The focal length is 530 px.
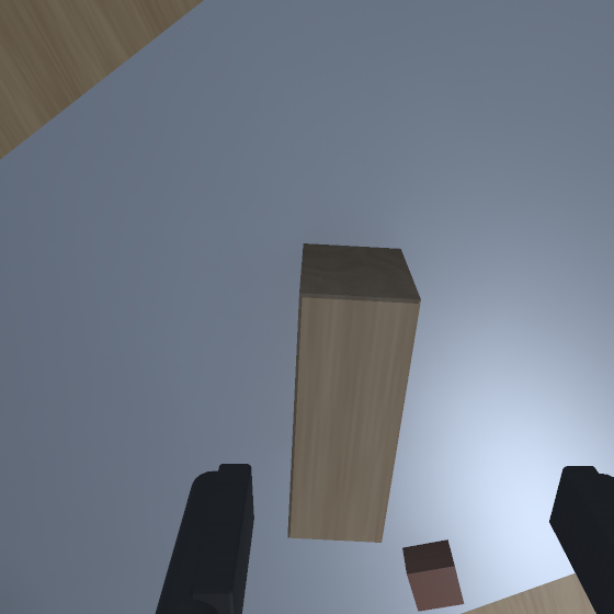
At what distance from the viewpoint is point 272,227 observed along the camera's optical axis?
6.53 inches

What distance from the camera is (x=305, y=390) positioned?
0.480ft

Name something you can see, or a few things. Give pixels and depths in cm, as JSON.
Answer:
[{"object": "block", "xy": [349, 388], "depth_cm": 14.6}]

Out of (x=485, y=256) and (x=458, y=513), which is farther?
(x=458, y=513)

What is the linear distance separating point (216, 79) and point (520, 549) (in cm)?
21.9

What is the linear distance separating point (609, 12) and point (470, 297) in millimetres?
86

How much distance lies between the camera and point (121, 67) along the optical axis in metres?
0.15

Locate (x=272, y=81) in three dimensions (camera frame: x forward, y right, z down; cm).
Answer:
(14.7, -1.0, -6.2)

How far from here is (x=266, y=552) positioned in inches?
9.12

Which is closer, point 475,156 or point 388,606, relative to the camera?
point 475,156

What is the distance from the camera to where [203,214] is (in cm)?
16.5

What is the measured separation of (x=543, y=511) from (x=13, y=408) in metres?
0.21

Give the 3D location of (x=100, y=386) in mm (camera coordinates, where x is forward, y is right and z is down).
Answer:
(194, -76, 29)

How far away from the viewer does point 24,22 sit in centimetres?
14.2

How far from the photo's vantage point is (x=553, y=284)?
0.566 feet

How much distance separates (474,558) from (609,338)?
0.12 metres

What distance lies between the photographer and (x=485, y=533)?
22.4 cm
